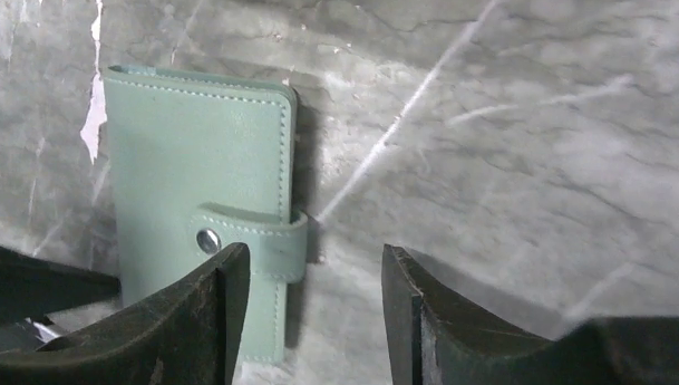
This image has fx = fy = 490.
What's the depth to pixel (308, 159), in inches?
About 6.4 inches from the camera.
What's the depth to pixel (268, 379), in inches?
About 7.9 inches from the camera.
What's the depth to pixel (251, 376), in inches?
About 8.0 inches from the camera.
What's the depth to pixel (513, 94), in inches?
About 5.2 inches from the camera.
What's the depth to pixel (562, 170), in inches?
About 5.2 inches from the camera.
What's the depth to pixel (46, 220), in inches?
About 9.1 inches from the camera.
